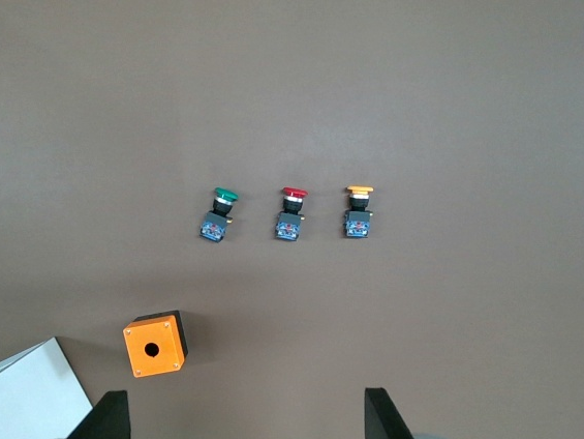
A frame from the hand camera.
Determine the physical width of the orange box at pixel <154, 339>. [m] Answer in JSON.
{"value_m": 0.085}
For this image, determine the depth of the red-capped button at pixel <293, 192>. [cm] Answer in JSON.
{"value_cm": 61.0}
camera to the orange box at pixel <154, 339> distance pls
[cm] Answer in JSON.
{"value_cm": 59.8}
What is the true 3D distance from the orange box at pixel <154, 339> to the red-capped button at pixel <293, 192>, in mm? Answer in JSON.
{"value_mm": 304}
